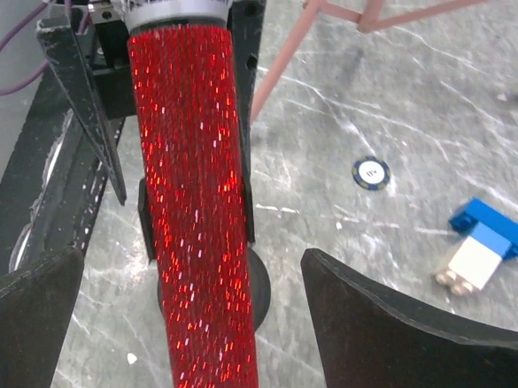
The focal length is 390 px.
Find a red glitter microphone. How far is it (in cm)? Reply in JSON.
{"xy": [179, 41], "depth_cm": 12.8}
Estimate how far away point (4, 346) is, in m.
0.096
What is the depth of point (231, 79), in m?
0.140
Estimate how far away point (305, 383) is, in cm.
34.5
